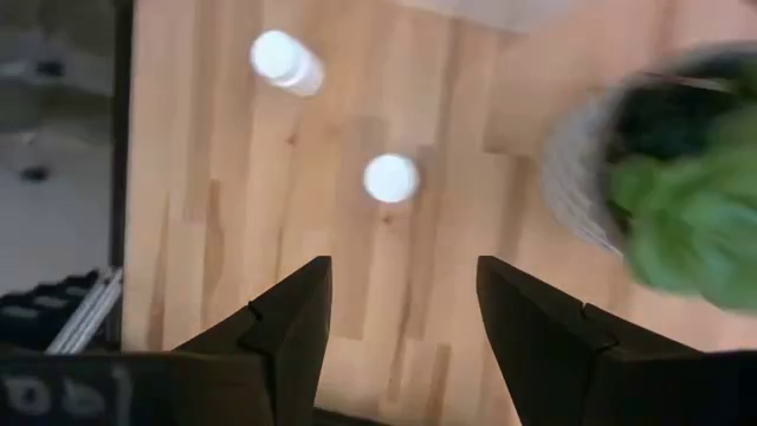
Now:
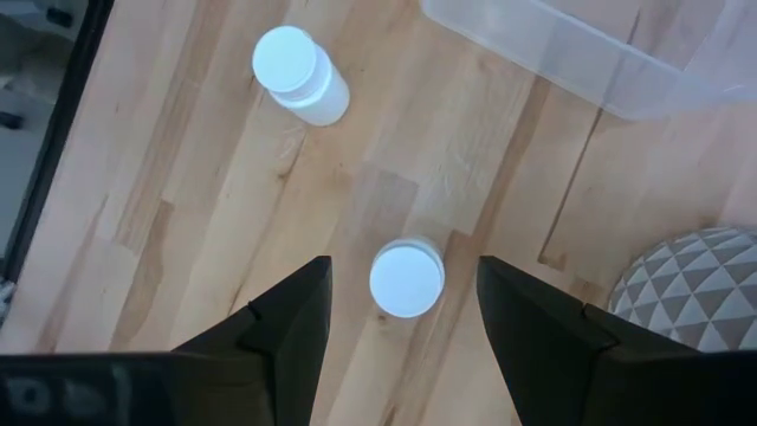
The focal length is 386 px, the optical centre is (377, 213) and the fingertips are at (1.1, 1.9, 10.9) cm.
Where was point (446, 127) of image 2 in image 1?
[397, 73]
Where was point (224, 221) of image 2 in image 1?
[258, 184]
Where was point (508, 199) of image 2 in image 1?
[453, 114]
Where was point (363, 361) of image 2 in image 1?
[381, 260]
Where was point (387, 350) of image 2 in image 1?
[396, 243]
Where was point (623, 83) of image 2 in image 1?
[514, 8]
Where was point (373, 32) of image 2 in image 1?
[329, 16]
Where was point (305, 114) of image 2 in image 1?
[296, 89]
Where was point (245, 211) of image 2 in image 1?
[271, 172]
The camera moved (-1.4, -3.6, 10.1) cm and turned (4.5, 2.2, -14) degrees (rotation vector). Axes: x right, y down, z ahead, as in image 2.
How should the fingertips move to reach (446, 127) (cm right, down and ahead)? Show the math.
In image 1: (397, 73)
Lens distortion: small
Corrected for the turn = (397, 73) rotated by (-4.5, -2.2, 14) degrees = (411, 113)
Shift in x = 411 − 446 = -35 px
Pixels from centre = 411 − 377 = 34 px
Depth = (focal length × move right − pixels from centre × move ahead) / shift = (386 × (-1.4) − 34 × 10.1) / (-35) = (-540.4 − 343.4) / (-35) = -883.8 / (-35) = 25.3 cm
Right of the camera = (x − centre x) × depth / focal length = (446 − 377) × 25.3 / 386 = 4.5 cm
Down from the camera = (y − centre y) × depth / focal length = (127 − 213) × 25.3 / 386 = -5.6 cm
From the fingertips = (right, down, depth) − fingertips = (4.5, -5.6, 25.3) − (1.1, 1.9, 10.9) = (3.4, -7.5, 14.4) cm
Between the fingers? no
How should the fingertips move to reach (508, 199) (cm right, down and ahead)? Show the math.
In image 1: (453, 114)
Lens distortion: small
Corrected for the turn = (453, 114) rotated by (-4.5, -2.2, 14) degrees = (454, 165)
Shift in x = 454 − 508 = -54 px
Pixels from centre = 454 − 377 = 77 px
Depth = (focal length × move right − pixels from centre × move ahead) / shift = (386 × (-1.4) − 77 × 10.1) / (-54) = (-540.4 − 777.7) / (-54) = -1318.1 / (-54) = 24.4 cm
Right of the camera = (x − centre x) × depth / focal length = (508 − 377) × 24.4 / 386 = 8.3 cm
Down from the camera = (y − centre y) × depth / focal length = (199 − 213) × 24.4 / 386 = -0.9 cm
From the fingertips = (right, down, depth) − fingertips = (8.3, -0.9, 24.4) − (1.1, 1.9, 10.9) = (7.2, -2.8, 13.5) cm
Between the fingers? no
